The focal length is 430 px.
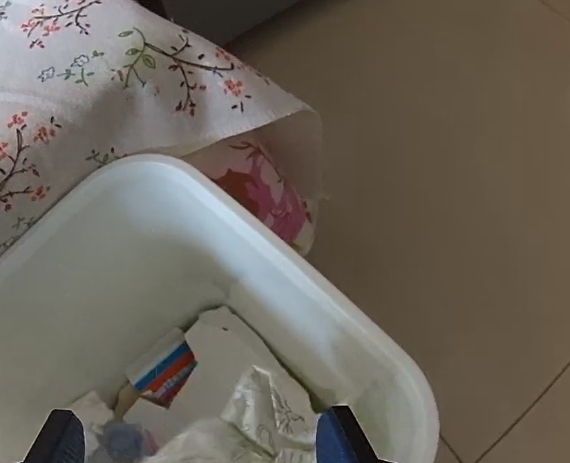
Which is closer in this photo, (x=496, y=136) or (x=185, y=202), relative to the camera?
(x=185, y=202)

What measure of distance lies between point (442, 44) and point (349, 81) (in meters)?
0.178

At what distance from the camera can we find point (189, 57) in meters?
0.232

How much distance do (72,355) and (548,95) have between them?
69.9 cm

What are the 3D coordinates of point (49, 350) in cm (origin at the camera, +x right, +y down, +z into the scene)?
(-15.8, 8.0, 28.5)

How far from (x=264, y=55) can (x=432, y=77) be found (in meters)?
0.235

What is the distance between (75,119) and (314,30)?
52.5 centimetres

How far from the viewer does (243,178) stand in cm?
29.2

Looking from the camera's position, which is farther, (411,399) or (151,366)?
(151,366)

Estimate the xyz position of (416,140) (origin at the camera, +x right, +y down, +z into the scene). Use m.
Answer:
(0.168, -0.114, 0.575)

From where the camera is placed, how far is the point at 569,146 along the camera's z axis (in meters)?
0.583

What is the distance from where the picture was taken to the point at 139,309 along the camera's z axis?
1.103ft

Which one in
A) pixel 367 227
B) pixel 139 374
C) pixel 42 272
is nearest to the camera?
pixel 42 272

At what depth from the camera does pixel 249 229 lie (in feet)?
0.724

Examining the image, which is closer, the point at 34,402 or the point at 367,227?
the point at 34,402

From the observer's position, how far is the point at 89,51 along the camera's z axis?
0.728 feet

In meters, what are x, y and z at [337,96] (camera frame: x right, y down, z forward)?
(0.072, -0.175, 0.601)

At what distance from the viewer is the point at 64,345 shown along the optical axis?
0.965 feet

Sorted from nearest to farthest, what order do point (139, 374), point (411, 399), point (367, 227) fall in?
point (411, 399), point (139, 374), point (367, 227)

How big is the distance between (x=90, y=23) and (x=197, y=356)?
272 mm

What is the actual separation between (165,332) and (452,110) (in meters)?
0.465

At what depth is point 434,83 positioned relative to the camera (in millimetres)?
617

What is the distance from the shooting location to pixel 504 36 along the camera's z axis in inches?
26.08
